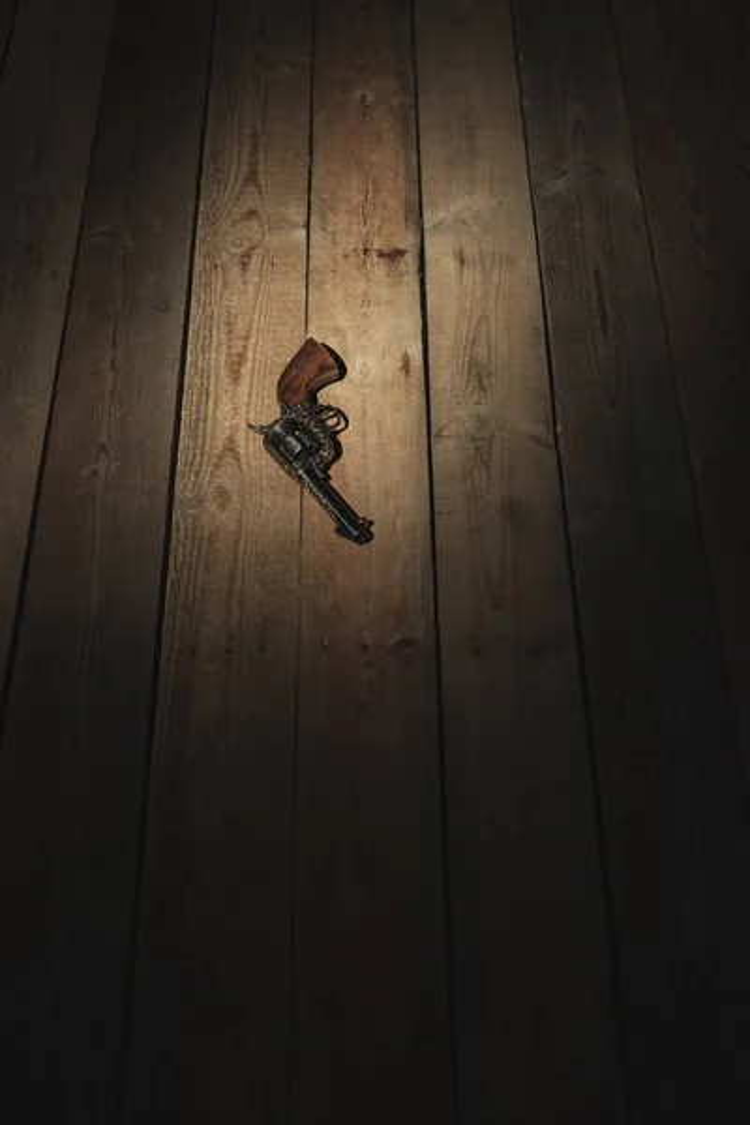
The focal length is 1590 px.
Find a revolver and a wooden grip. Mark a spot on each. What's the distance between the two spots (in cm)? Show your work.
Revolver: pixel (312, 435), depth ~ 177.4 cm
Wooden grip: pixel (308, 374), depth ~ 181.1 cm
Offset in the image plane ~ 7.3 cm
Depth offset = 181.1 - 177.4 = 3.7 cm
Straight-line distance = sqrt(offset in the image plane**2 + depth offset**2) = sqrt(7.3**2 + 3.7**2) = 8.2 cm
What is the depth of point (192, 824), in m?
1.636
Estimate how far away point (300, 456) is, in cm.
176.7
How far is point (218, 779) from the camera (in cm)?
165.5
